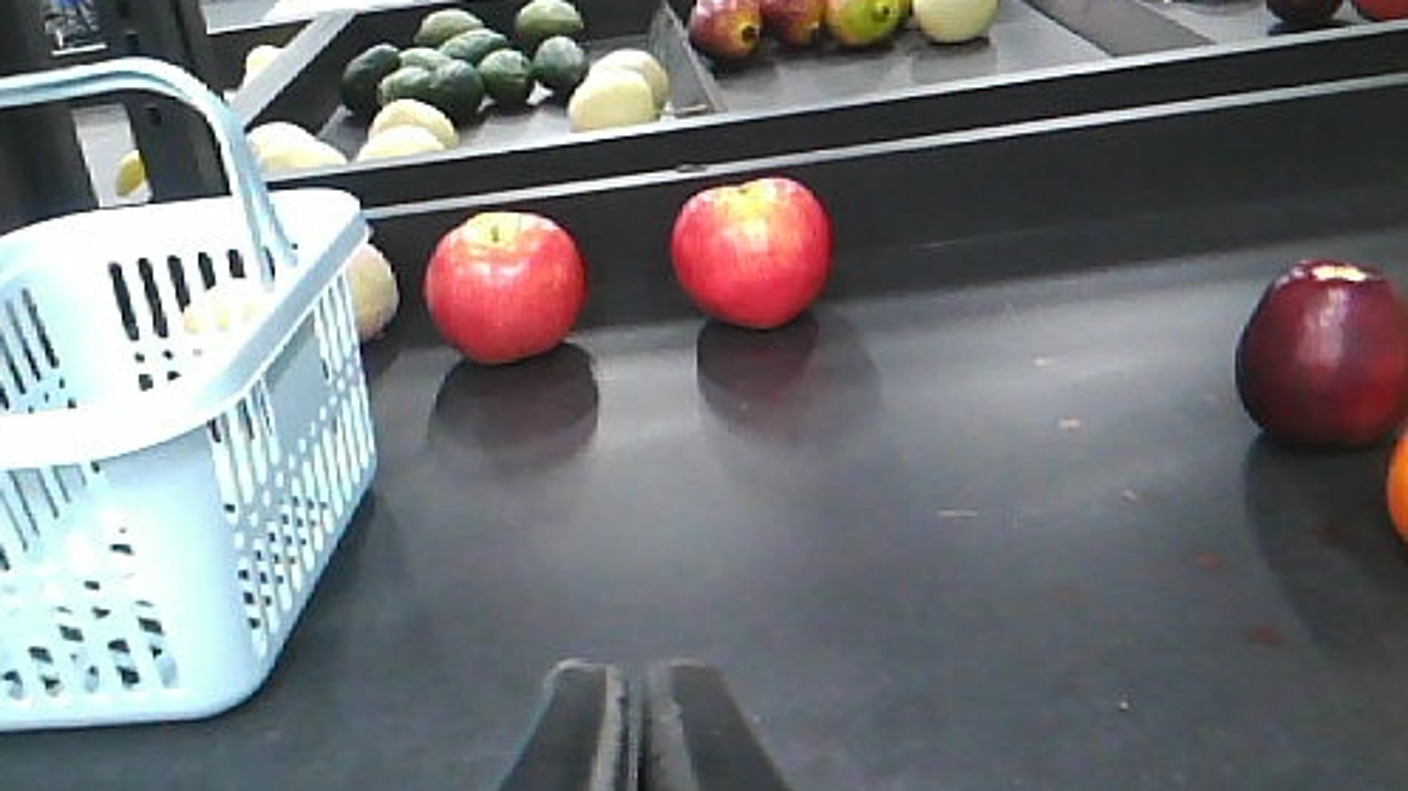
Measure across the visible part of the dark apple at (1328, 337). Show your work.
Actual span ≈ 8.5 cm
Opposite edges: (1328, 262), (1328, 449)
Apparent span = 449 − 262 = 187 px
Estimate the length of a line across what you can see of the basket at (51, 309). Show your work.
Actual span ≈ 26.9 cm
Opposite edges: (48, 73), (57, 728)
Apparent span = √((57 − 48)² + (728 − 73)²) = 655 px
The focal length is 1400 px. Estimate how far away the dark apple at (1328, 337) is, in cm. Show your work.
Distance = focal length × actual span ÷ apparent span = 1400 × 8.5 ÷ 187 = 63.6 cm
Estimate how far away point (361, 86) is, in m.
1.512
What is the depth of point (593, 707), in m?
0.110
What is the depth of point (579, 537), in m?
0.685
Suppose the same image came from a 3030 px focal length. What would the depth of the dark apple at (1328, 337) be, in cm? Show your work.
Distance = focal length × actual span ÷ apparent span = 3030 × 8.5 ÷ 187 = 137.7 cm
